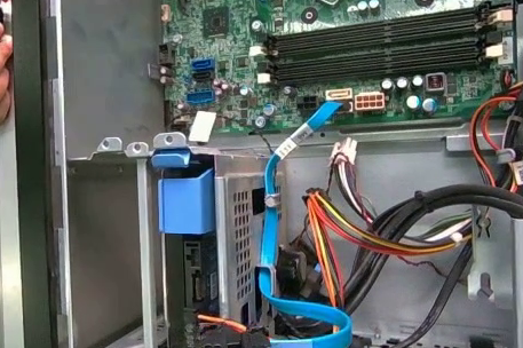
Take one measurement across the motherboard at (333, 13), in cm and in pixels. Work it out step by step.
Real span ≈ 24.5 cm
Edges: (161, 13), (514, 13)
Apparent span = 514 - 161 = 353 px
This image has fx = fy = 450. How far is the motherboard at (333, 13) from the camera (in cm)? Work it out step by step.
Distance = focal length × real span / apparent span = 450 × 24.5 / 353 = 31.2 cm
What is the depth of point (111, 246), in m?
0.311
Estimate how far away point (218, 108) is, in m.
0.362
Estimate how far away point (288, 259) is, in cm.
31.9
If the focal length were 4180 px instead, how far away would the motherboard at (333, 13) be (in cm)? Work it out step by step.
Distance = focal length × real span / apparent span = 4180 × 24.5 / 353 = 290.1 cm
